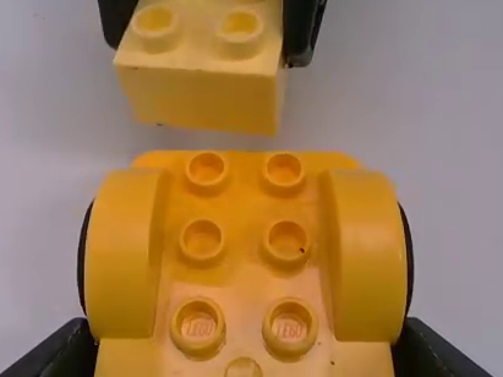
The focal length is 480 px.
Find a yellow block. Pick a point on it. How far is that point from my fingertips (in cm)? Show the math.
Where the fingertips would meet: pixel (239, 347), depth ≈ 9.5 cm
Yellow block: pixel (197, 58), depth ≈ 9.4 cm
Forward = object depth - fingertip depth = 9.4 - 9.5 = -0.1 cm
Right of the fingertips ≈ -0.8 cm
Down from the fingertips ≈ -5.7 cm
Straight-line distance = √(forward² + right² + down²) = √((-0.1)² + (-0.8)² + (-5.7)²) = 5.8 cm
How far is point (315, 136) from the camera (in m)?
0.132
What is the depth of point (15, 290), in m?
0.109
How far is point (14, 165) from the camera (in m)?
0.128
